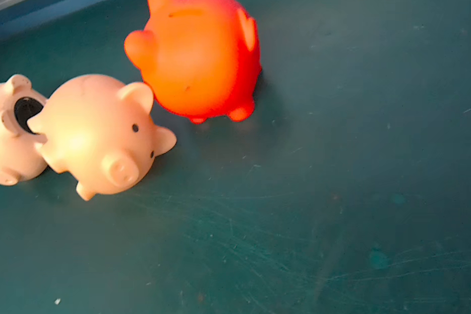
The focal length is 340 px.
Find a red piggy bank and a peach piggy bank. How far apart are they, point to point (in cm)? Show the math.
Red piggy bank: pixel (193, 52), depth ≈ 29.6 cm
Peach piggy bank: pixel (106, 140), depth ≈ 30.9 cm
Difference across the image ≈ 10.5 cm
Depth difference = 30.9 − 29.6 = 1.3 cm
Straight-line distance = √(difference across the image² + depth difference²) = √(10.5² + 1.3²) = 10.6 cm
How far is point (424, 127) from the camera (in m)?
0.27
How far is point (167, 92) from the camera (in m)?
0.32
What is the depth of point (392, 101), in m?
0.29
